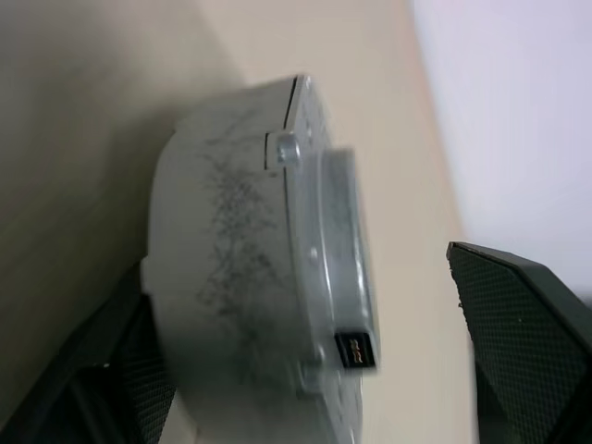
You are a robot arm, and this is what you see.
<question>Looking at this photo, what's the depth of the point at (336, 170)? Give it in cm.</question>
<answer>Roughly 8.1 cm</answer>
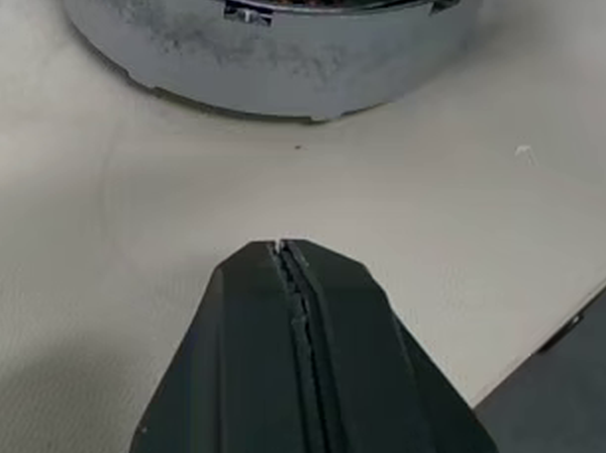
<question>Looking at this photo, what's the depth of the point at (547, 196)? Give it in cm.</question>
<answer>Roughly 16.3 cm</answer>
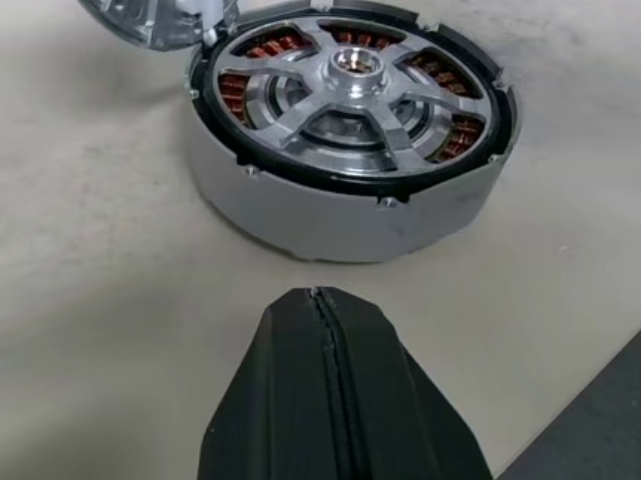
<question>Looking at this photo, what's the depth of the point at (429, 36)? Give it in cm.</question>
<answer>Roughly 19.4 cm</answer>
